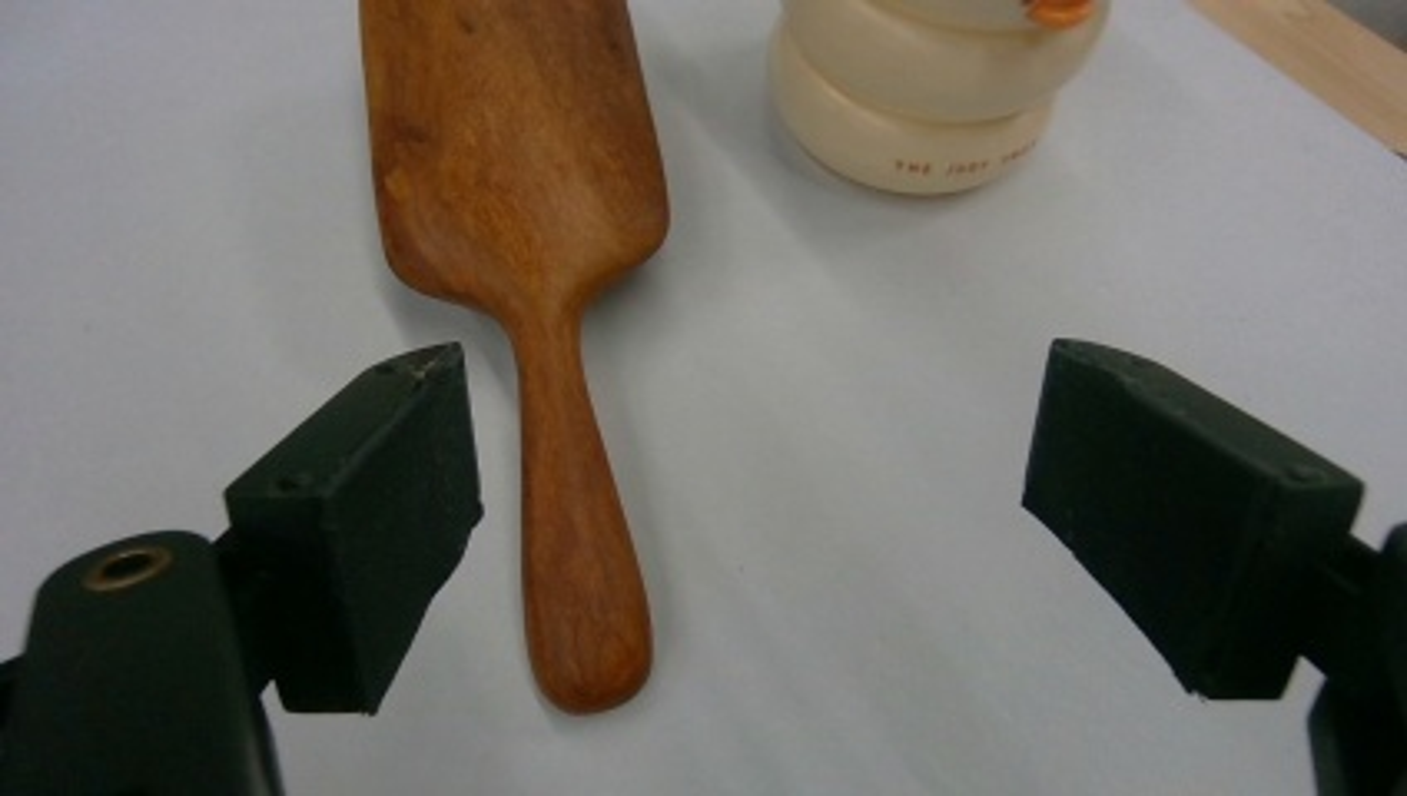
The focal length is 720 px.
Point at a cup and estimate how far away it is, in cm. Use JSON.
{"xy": [930, 101], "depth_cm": 21.5}
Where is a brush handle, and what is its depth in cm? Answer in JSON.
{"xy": [572, 535], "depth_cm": 17.5}
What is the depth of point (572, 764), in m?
0.172
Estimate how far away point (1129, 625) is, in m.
0.192
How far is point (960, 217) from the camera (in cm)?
25.4
